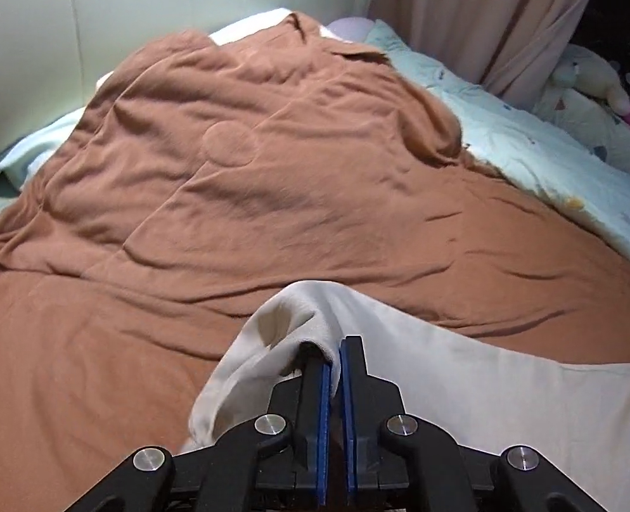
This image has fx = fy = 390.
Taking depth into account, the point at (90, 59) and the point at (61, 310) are 31.3 cm apart.
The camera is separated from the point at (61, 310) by 28.0 cm.
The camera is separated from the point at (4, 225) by 29.3 cm.
